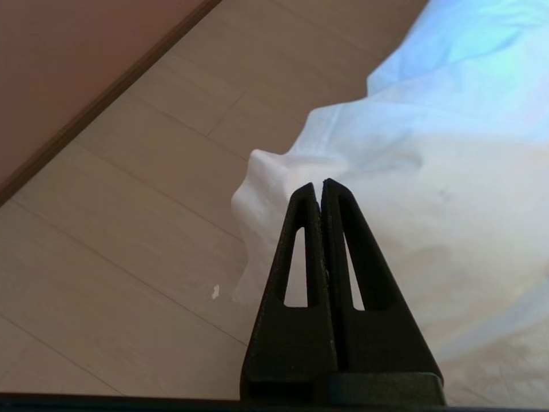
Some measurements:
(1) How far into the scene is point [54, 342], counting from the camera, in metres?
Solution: About 0.773 metres.
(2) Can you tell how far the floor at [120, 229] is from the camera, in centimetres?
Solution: About 86.8 centimetres.
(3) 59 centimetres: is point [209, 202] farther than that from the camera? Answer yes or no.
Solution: Yes.
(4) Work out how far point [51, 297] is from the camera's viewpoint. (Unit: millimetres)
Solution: About 804 millimetres.
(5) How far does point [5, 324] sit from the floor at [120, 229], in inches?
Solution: About 11.4 inches.
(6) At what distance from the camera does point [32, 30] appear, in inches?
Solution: About 29.0 inches.
